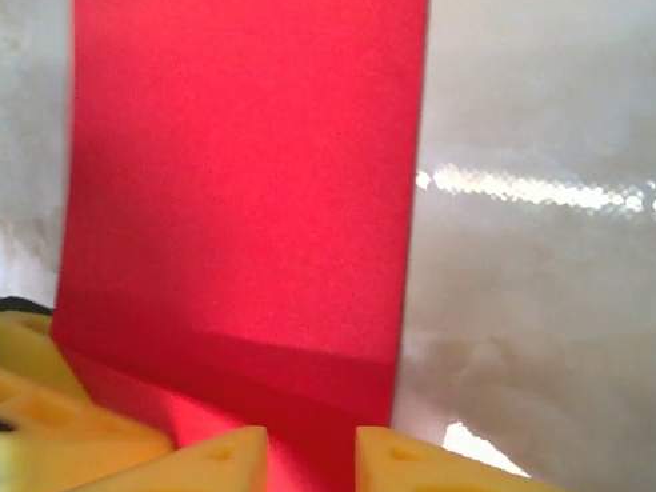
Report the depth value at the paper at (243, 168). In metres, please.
Its depth is about 0.124 m.
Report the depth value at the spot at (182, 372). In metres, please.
Its depth is about 0.138 m.
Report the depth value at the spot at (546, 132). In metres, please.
Its depth is about 0.085 m.
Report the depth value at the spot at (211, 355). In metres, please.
Its depth is about 0.133 m.
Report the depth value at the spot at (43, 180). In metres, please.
Its depth is about 0.190 m.
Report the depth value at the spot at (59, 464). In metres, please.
Its depth is about 0.093 m.
